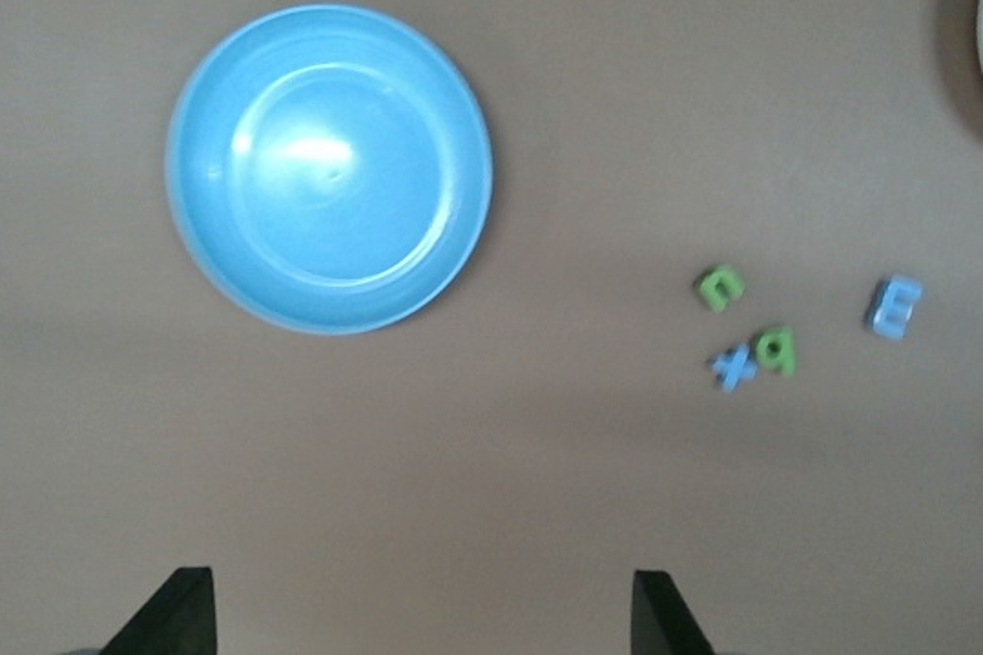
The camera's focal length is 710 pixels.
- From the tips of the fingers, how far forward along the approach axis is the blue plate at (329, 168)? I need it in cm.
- about 30.4 cm
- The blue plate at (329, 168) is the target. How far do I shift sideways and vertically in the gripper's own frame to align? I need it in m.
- 0.079 m to the left, then 0.147 m up
